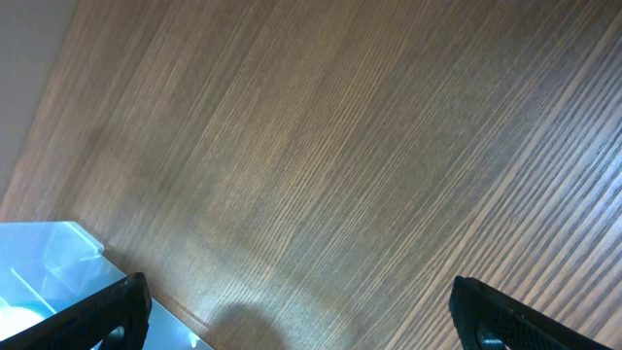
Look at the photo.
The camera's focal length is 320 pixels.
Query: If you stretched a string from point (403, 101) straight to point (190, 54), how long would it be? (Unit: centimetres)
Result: 22.5 centimeters
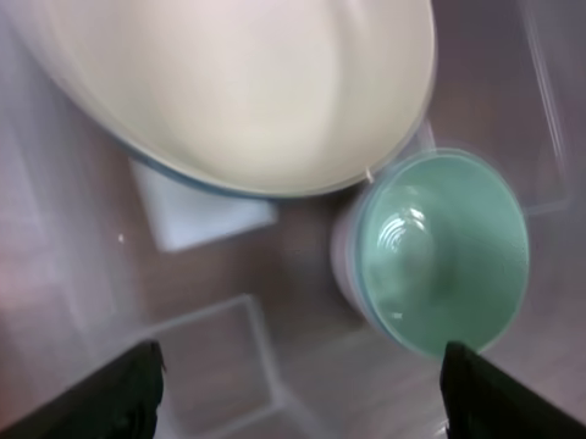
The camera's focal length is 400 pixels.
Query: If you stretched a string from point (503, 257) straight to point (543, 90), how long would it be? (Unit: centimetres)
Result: 20.5 centimeters
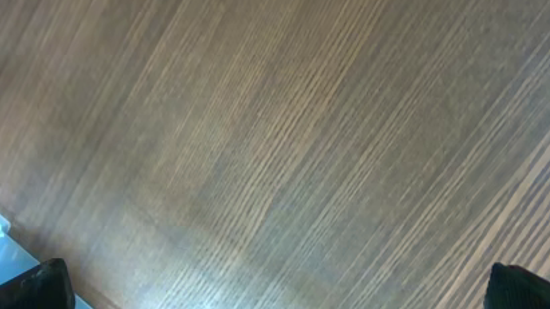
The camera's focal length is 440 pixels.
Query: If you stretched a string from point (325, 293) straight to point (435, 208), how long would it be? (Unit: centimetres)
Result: 9.0 centimeters
